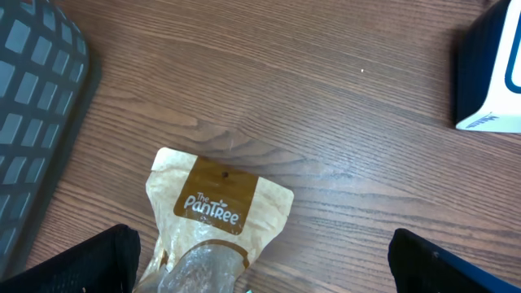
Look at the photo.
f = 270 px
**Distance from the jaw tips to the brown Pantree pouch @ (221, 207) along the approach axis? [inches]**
5.1

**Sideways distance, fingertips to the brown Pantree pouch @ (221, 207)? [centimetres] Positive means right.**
-3.7

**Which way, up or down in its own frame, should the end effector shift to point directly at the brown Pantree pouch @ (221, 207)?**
down

